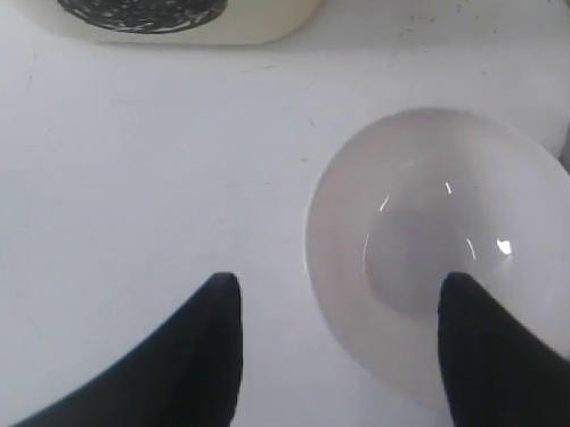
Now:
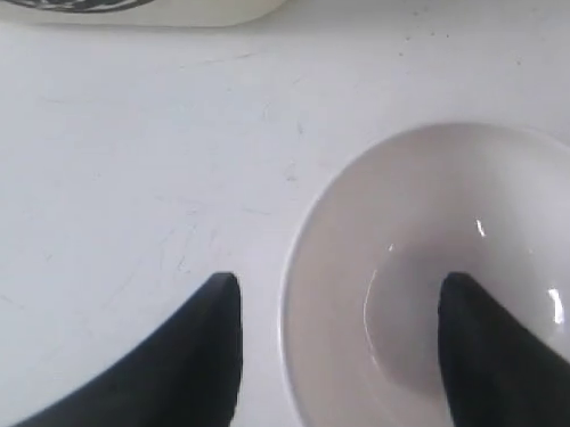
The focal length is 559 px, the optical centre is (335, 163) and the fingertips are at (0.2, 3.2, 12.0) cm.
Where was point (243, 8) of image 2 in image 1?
[270, 29]
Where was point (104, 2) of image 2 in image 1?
[166, 26]
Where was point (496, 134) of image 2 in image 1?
[464, 118]
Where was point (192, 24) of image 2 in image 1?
[229, 43]
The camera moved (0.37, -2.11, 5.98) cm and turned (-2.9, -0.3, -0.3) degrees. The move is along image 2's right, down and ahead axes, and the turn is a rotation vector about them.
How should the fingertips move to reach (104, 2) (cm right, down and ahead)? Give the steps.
Same point in image 1: (166, 26)
Lens distortion: small
Without the rotation = (166, 26) rotated by (2.9, 0.3, 0.3) degrees = (168, -5)
Shift in x = 168 − 104 = 64 px
Pixels from centre = 168 − 335 = -167 px
Depth = (focal length × move right − pixels from centre × move ahead) ÷ shift = (559 × 0.37 − (-167) × 5.98) ÷ 64 = (206.83 − (-998.66)) ÷ 64 = 1205.49 ÷ 64 = 18.8 cm
Right of the camera = (x − centre x) × depth ÷ focal length = (104 − 335) × 18.8 ÷ 559 = -7.8 cm
Down from the camera = (y − centre y) × depth ÷ focal length = (2 − 163) × 18.8 ÷ 559 = -5.4 cm
From the fingertips = (right, down, depth) − fingertips = (-7.8, -5.4, 18.8) − (0.2, 3.2, 12.0) = (-8.0, -8.6, 6.8) cm
Between the fingers? no
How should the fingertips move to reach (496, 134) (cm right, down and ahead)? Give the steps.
Same point in image 1: (464, 118)
Lens distortion: small
Without the rotation = (464, 118) rotated by (2.9, 0.3, 0.3) degrees = (468, 90)
Shift in y = 90 − 134 = -44 px
Pixels from centre = 90 − 163 = -73 px
Depth = (focal length × move down − pixels from centre × move ahead) ÷ shift = (559 × (-2.11) − (-73) × 5.98) ÷ (-44) = (-1179.49 − (-436.54)) ÷ (-44) = -742.95 ÷ (-44) = 16.9 cm
Right of the camera = (x − centre x) × depth ÷ focal length = (496 − 335) × 16.9 ÷ 559 = 4.9 cm
Down from the camera = (y − centre y) × depth ÷ focal length = (134 − 163) × 16.9 ÷ 559 = -0.9 cm
From the fingertips = (right, down, depth) − fingertips = (4.9, -0.9, 16.9) − (0.2, 3.2, 12.0) = (4.7, -4.1, 4.9) cm
Between the fingers? no
